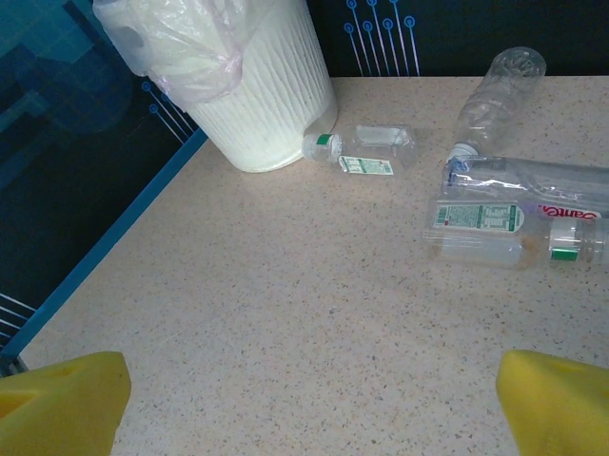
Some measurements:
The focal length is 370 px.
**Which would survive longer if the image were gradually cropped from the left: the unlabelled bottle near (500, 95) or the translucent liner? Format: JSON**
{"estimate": "the unlabelled bottle"}

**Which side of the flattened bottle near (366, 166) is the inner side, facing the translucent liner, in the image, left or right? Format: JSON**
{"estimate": "left"}

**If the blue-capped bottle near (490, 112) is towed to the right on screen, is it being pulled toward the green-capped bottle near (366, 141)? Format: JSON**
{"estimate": "no"}

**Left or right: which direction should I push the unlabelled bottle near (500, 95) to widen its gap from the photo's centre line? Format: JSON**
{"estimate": "right"}

